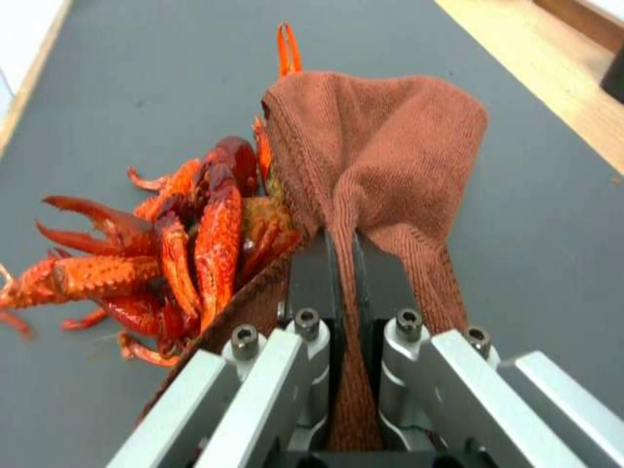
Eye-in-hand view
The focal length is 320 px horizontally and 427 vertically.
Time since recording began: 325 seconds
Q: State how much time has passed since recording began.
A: 325 seconds have passed since recording began.
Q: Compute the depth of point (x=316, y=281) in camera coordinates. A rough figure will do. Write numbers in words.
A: Four inches.
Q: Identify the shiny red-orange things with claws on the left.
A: Crayfish, or imitations of them
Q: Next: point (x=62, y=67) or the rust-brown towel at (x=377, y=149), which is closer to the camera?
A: The rust-brown towel at (x=377, y=149).
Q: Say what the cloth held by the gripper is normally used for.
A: It is normally used for wiping or drying things.
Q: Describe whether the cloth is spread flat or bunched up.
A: The cloth is bunched up where the gripper is pinching it.
